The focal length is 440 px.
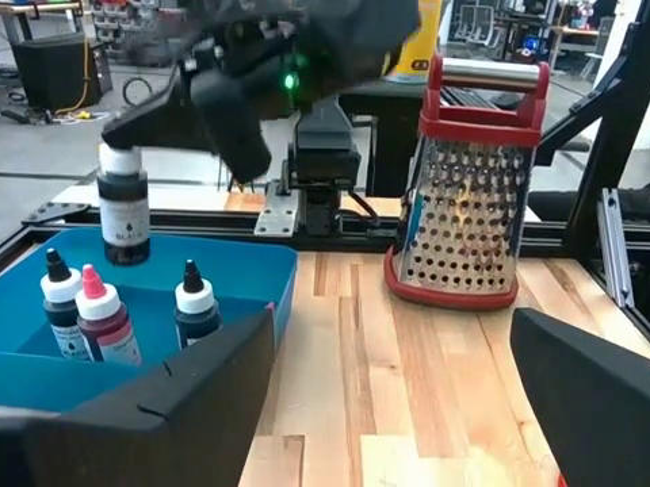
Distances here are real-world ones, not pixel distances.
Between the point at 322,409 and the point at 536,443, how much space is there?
0.571ft

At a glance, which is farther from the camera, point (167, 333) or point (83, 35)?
point (83, 35)

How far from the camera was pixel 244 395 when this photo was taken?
86 millimetres

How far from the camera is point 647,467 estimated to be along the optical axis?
0.199 feet

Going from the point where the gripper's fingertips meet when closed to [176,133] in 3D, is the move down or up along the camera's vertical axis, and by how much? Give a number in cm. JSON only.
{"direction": "up", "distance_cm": 9.9}

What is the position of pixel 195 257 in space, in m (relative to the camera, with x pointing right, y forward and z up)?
(-0.137, 0.479, -0.015)

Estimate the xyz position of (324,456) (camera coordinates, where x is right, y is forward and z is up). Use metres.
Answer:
(0.000, 0.327, -0.160)

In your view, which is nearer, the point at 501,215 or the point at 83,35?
the point at 501,215

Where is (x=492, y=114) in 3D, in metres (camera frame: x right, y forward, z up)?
(0.166, 0.422, 0.128)

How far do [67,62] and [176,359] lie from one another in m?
4.663

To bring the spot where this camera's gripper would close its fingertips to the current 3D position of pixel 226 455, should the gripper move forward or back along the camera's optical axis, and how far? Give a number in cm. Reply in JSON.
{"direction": "back", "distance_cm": 3.0}

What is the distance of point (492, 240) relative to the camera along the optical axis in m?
0.443

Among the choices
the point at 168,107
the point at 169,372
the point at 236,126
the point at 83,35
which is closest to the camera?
the point at 169,372

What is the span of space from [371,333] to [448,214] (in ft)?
0.476

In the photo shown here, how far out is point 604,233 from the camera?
0.527 meters

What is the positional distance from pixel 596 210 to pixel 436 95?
29.6cm

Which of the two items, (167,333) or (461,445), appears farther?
(167,333)

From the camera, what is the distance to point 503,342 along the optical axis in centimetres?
43.6

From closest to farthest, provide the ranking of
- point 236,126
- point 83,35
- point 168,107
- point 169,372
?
point 169,372 → point 236,126 → point 168,107 → point 83,35

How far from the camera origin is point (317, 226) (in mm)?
581

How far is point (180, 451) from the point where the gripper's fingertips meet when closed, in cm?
6.1

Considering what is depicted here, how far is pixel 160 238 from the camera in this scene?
47.8 cm

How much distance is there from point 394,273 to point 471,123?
0.618ft

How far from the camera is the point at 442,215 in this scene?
0.447m

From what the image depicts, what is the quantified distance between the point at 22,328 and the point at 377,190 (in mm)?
657

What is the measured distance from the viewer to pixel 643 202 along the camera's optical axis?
3.725 ft

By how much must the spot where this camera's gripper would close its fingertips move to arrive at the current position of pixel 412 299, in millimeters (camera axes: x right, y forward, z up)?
(80, 377, -43)
